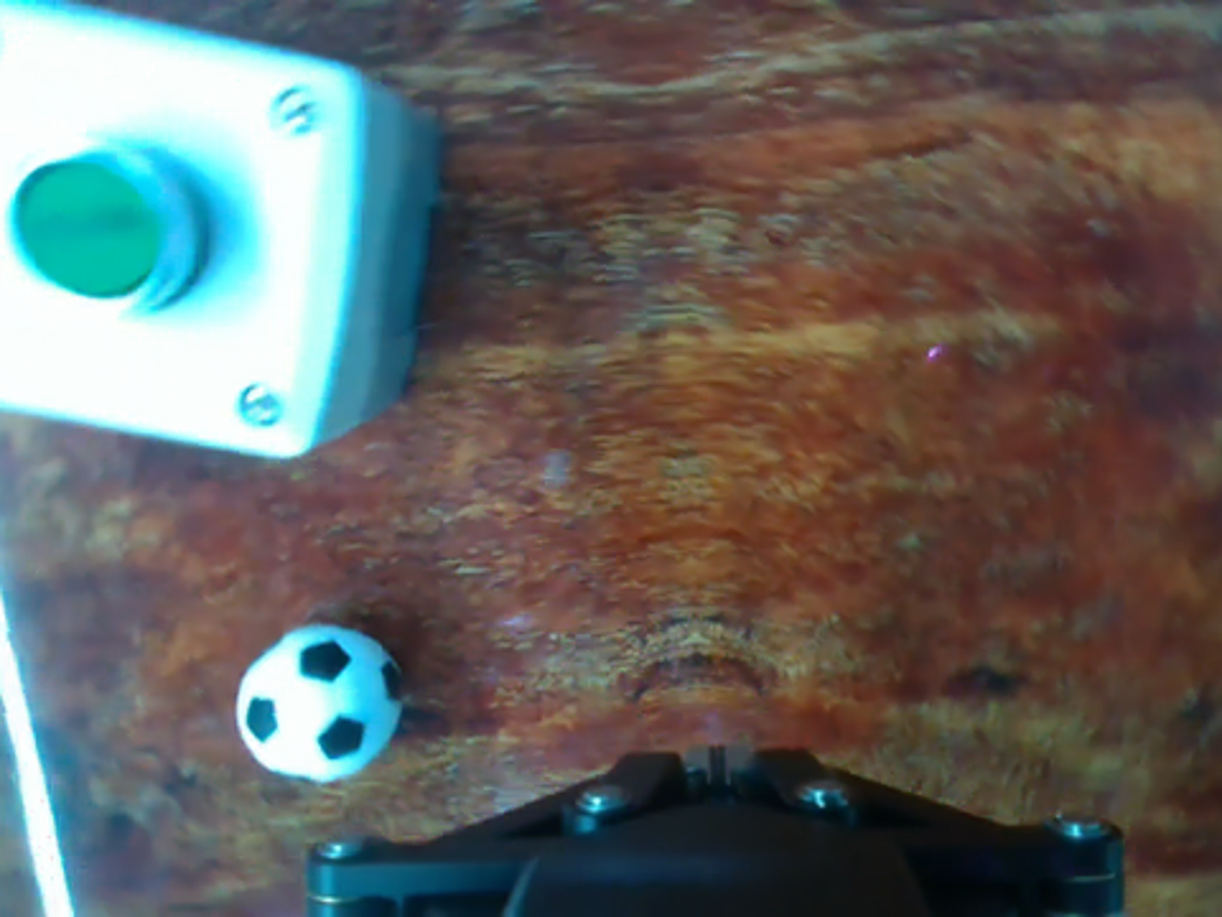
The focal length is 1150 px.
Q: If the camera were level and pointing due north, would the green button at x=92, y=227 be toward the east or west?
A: west
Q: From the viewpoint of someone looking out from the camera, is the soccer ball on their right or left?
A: left
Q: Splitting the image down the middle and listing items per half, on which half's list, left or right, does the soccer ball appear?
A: left
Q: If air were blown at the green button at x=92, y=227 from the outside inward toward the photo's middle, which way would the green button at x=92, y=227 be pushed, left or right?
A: right
